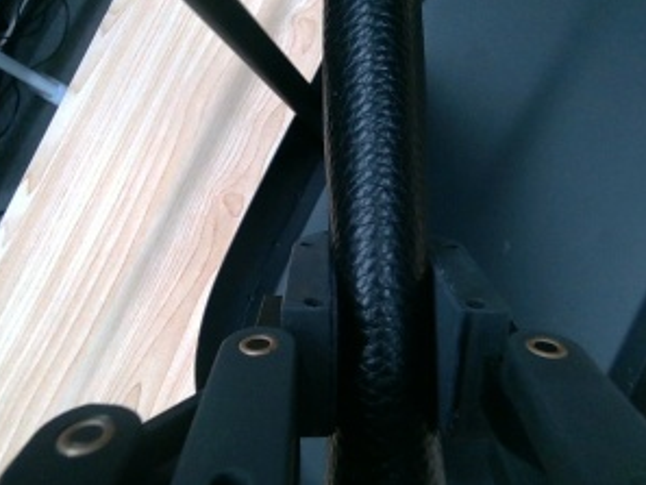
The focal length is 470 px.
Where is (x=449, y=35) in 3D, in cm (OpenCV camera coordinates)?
(5.7, -9.4, 21.3)

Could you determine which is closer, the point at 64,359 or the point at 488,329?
the point at 488,329

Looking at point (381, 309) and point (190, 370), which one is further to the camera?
point (190, 370)

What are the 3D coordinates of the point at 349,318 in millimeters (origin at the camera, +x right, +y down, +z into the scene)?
(5, 15, 90)

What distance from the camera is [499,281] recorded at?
18.0cm

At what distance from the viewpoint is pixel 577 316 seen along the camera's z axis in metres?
0.17

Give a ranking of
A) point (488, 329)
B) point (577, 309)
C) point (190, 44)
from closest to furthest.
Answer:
point (488, 329) → point (577, 309) → point (190, 44)

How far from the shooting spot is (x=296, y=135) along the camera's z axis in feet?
0.66

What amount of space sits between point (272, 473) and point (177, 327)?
0.667 feet

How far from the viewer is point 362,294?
0.297 ft

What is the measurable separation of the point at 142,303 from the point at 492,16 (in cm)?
22.1

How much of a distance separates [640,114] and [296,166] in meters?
0.14

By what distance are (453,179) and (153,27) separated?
22.7cm

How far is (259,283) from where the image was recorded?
217mm

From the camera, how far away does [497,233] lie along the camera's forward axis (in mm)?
184

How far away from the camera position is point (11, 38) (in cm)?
186.4

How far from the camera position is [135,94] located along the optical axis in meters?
0.30

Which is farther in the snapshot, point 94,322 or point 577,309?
point 94,322

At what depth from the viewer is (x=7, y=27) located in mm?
1861

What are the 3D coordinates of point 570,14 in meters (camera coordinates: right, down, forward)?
(0.102, -0.094, 0.191)

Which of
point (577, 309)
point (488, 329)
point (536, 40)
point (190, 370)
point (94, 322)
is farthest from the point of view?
point (94, 322)

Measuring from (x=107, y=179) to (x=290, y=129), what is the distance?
0.492 ft

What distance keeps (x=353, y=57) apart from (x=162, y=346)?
19.0 cm
